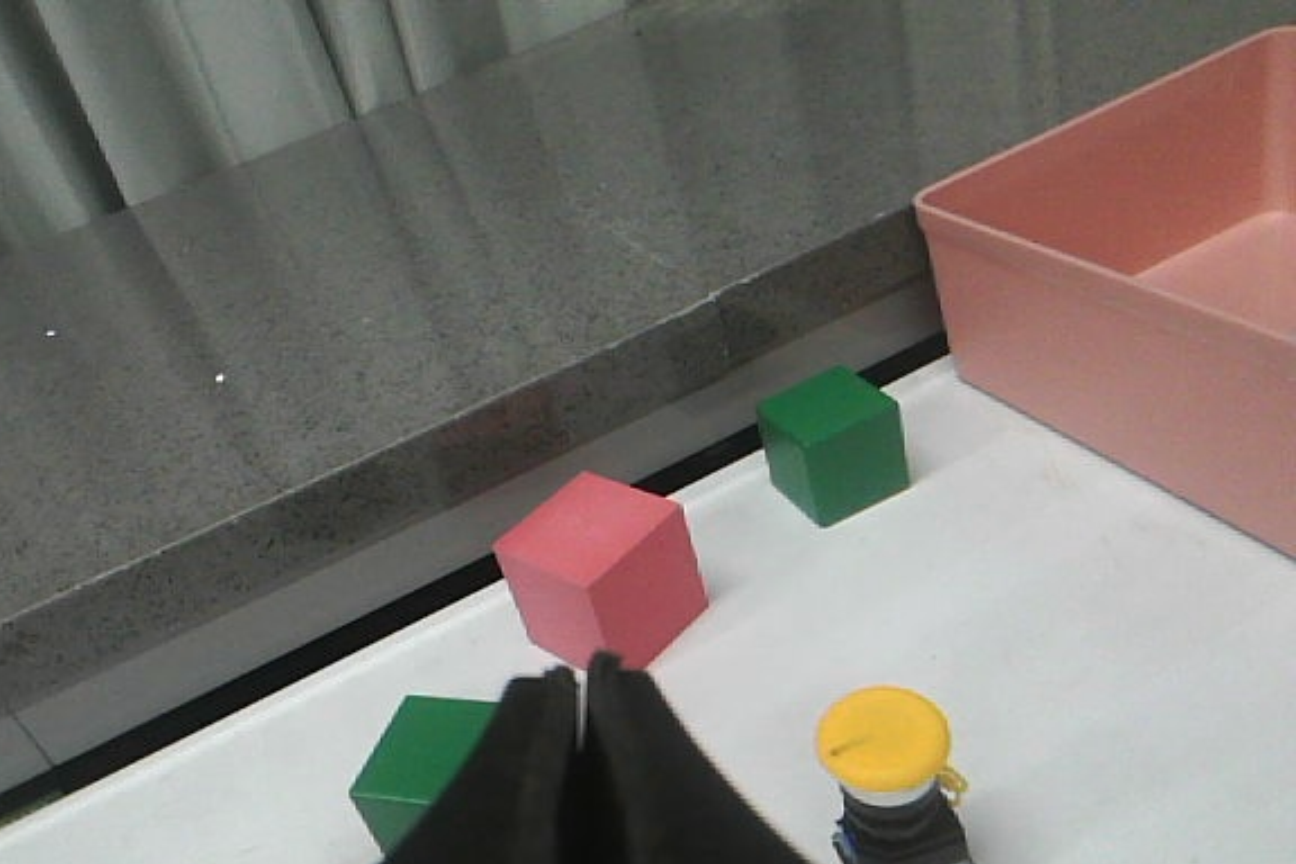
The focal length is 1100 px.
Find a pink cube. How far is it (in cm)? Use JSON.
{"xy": [599, 568], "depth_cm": 44.1}
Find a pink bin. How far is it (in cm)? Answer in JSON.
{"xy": [1153, 331], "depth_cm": 41.8}
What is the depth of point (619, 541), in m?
0.451
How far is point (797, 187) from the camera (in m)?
0.598
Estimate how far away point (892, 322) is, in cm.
57.1
